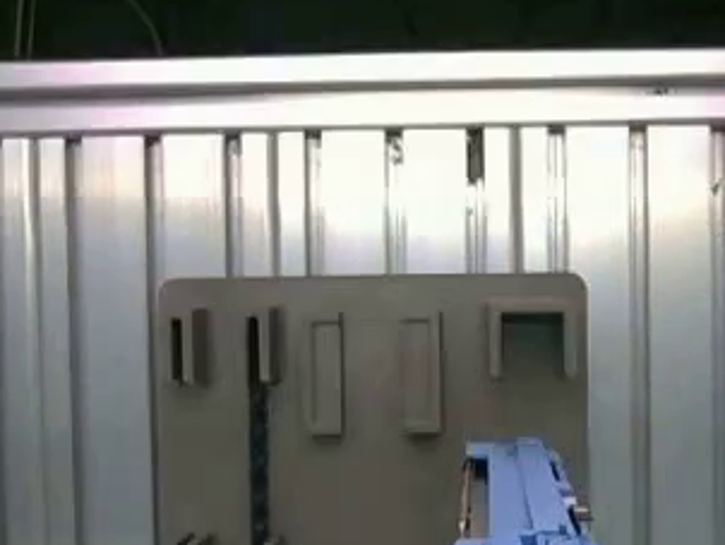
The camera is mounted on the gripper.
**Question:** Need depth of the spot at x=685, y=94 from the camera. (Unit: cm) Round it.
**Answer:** 47 cm.

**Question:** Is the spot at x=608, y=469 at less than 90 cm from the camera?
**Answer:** Yes.

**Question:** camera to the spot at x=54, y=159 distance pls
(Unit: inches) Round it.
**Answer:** 20 in.

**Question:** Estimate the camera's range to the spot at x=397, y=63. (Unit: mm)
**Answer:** 486 mm.

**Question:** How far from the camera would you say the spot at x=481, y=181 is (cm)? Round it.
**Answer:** 48 cm.

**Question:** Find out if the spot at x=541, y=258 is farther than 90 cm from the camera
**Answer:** No.

